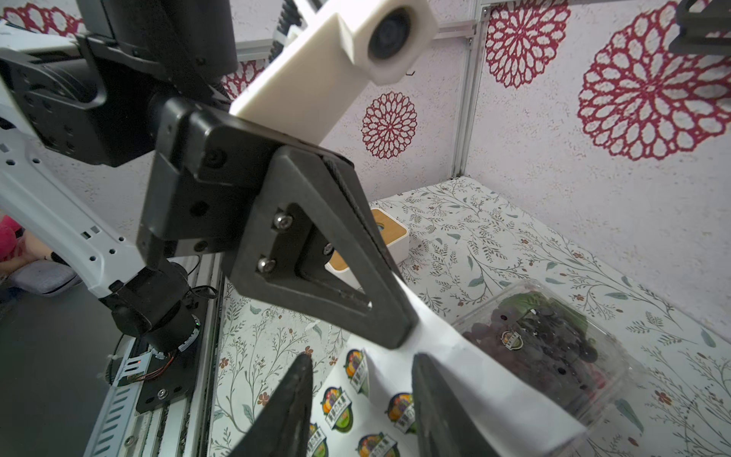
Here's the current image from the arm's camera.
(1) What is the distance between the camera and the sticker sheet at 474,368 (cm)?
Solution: ~8.9 cm
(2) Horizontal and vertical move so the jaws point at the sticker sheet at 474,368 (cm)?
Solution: right: 3.8 cm, up: 0.6 cm
